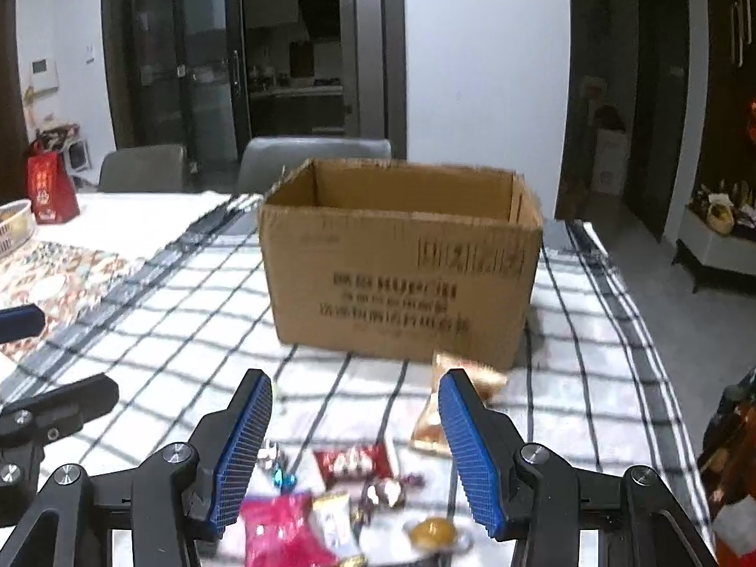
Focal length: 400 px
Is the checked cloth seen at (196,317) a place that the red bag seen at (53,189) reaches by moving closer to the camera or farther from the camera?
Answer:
closer
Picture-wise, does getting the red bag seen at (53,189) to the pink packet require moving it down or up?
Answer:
down
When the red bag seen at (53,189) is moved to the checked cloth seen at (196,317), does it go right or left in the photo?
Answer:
right
